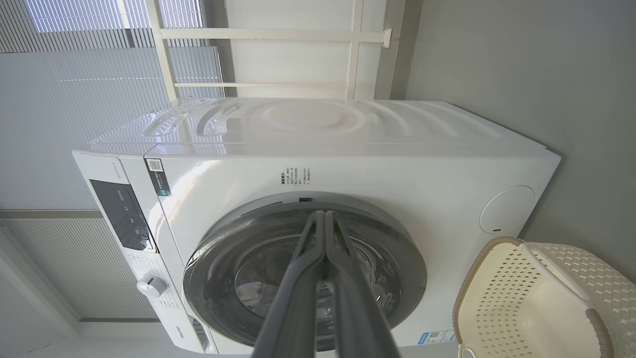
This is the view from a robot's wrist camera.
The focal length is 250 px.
**Question:** What is the distance between the camera and the spot at (491, 85)?
**Answer:** 54.7cm

**Question:** How far off is the spot at (252, 269) from whoever took this picture?
**Answer:** 47.1cm

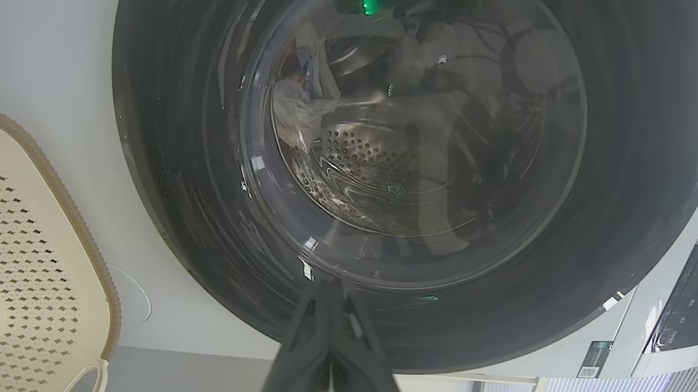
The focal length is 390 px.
**Question:** What is the distance between the camera and the spot at (546, 63)?
**Answer:** 30.0cm

**Question:** How far off is the spot at (427, 64) from whoever took this picture?
**Answer:** 32.6cm

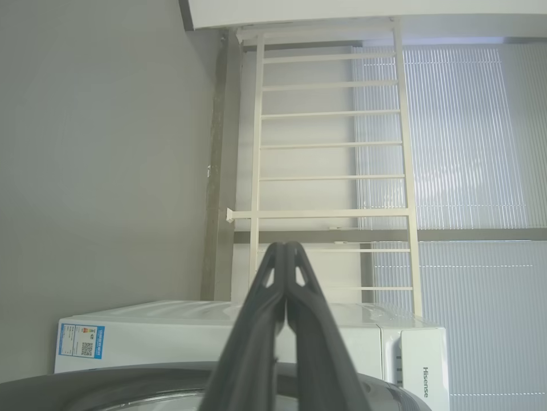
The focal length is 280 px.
**Question:** What is the distance between the camera and the spot at (81, 116)?
**Answer:** 65.4cm

**Question:** How far off is the spot at (47, 195) from whoever took this picture?
**Answer:** 57.5cm

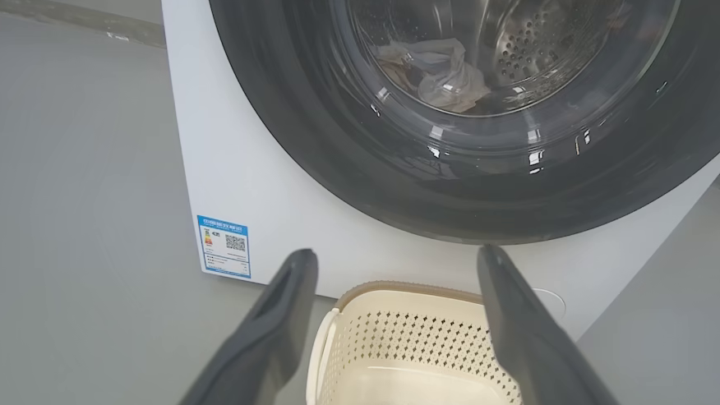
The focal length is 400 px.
**Question:** What is the distance between the camera and the spot at (590, 29)?
**Answer:** 32.7cm

**Question:** How far off is the spot at (204, 158) from whoever took this picture?
**Answer:** 46.8cm

